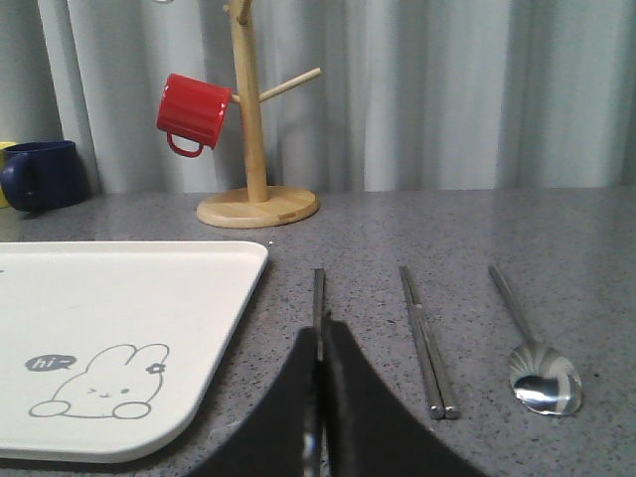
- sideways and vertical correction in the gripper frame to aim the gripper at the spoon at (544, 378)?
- right 125 mm; down 107 mm
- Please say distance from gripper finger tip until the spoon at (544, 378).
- 212 mm
